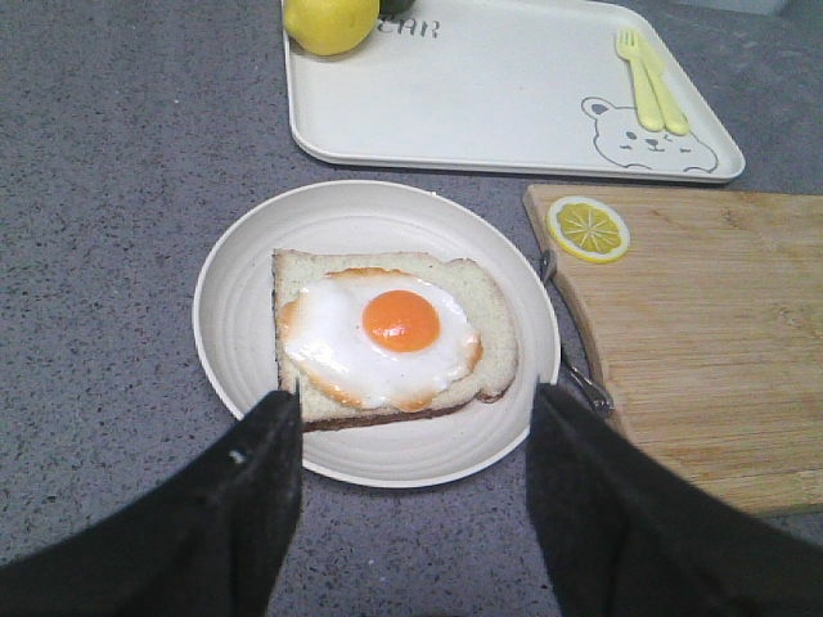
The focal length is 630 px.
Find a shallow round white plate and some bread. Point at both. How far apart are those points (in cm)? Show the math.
Shallow round white plate: pixel (350, 215), depth ≈ 40.2 cm
Bread: pixel (461, 277), depth ≈ 37.7 cm
Difference in the image plane ≈ 7.9 cm
Depth difference = 40.2 - 37.7 = 2.5 cm
Distance = √(difference in the image plane² + depth difference²) = √(7.9² + 2.5²) = 8.3 cm
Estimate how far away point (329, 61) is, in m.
0.516
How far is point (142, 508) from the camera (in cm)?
7.6
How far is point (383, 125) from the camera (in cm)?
47.9
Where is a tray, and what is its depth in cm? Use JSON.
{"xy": [516, 86], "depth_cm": 55.4}
